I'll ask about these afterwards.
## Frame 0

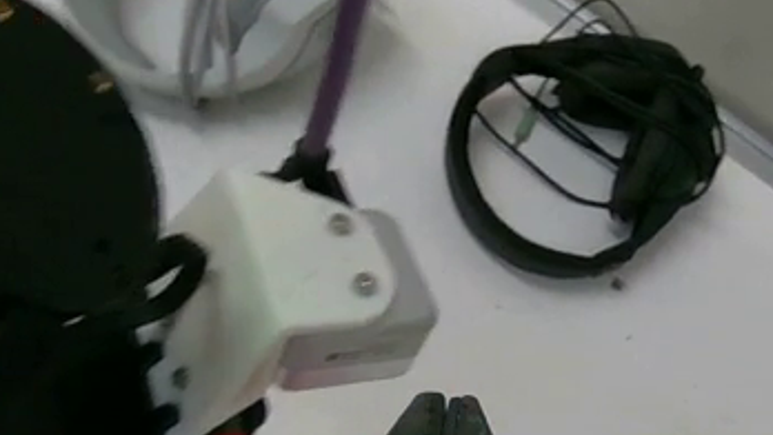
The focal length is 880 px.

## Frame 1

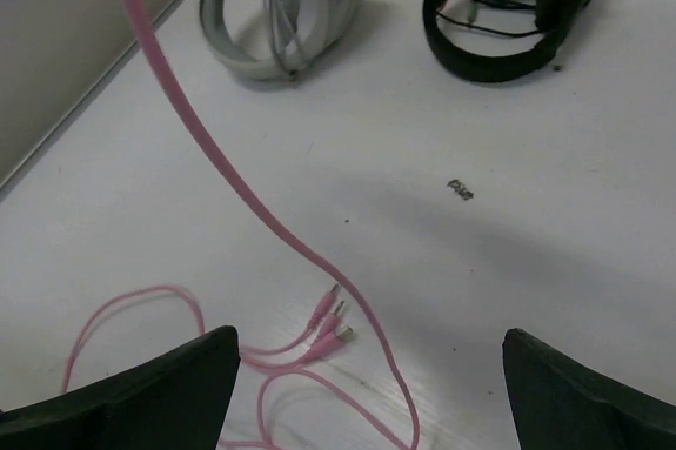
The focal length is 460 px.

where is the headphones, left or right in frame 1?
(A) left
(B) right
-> B
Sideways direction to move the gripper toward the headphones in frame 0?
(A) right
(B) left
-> B
